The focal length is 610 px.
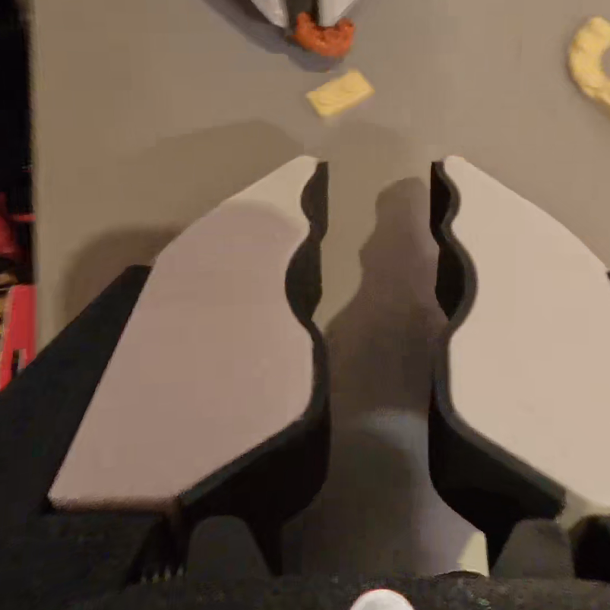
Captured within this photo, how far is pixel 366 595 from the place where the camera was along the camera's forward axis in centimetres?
5.6

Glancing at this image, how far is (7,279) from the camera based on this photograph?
0.705 ft

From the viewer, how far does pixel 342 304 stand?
0.155 m

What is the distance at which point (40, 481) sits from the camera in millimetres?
72

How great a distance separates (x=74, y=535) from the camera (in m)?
0.067

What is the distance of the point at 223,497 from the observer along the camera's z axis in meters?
0.071

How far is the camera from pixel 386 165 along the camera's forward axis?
16.0 cm
